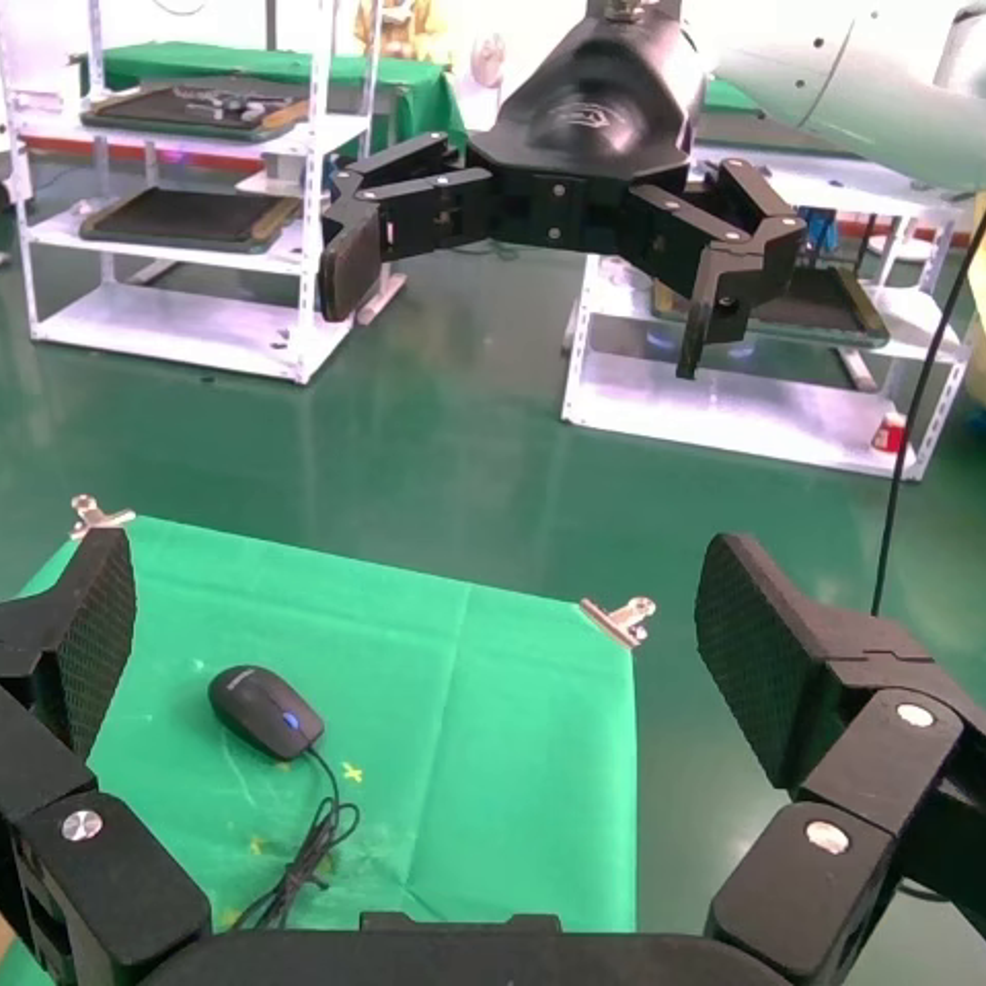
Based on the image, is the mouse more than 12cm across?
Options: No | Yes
No
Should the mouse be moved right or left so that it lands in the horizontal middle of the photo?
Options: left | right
right
